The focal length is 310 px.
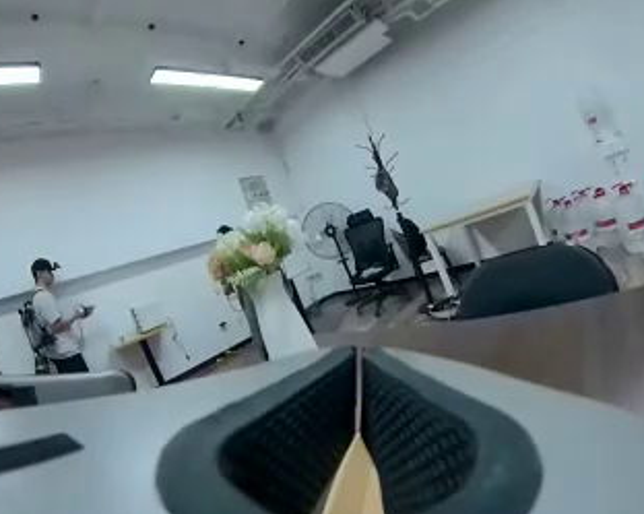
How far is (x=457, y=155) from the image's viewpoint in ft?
9.460

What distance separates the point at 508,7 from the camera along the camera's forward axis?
1994 millimetres

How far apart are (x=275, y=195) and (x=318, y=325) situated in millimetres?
1952

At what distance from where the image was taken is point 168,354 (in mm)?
3218

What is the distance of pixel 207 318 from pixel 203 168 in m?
1.844

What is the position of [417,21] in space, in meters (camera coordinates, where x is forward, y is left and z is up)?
(2.644, -0.996, 2.518)

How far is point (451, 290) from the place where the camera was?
8.332 feet

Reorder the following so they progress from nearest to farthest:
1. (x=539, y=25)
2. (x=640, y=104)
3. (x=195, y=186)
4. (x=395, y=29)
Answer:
(x=640, y=104)
(x=539, y=25)
(x=395, y=29)
(x=195, y=186)

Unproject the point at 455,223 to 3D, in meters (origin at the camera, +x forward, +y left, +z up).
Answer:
(2.300, -1.041, 0.236)

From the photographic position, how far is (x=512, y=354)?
1.333 ft

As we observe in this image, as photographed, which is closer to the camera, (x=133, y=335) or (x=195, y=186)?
(x=133, y=335)

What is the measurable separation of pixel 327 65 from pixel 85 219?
9.931 ft

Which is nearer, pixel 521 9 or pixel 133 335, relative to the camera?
pixel 521 9

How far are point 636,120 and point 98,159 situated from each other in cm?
526.6

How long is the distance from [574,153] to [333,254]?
298.2 cm

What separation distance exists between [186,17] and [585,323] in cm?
337.8

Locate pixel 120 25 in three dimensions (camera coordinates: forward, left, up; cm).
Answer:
(204.4, 183.8, 188.4)

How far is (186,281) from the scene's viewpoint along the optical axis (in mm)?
3509

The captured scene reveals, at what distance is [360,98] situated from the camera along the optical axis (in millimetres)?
3443

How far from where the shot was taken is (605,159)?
6.176 ft

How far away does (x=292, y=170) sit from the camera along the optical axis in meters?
4.586

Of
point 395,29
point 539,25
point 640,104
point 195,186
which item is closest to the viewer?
point 640,104

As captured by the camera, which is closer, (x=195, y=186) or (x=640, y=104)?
(x=640, y=104)
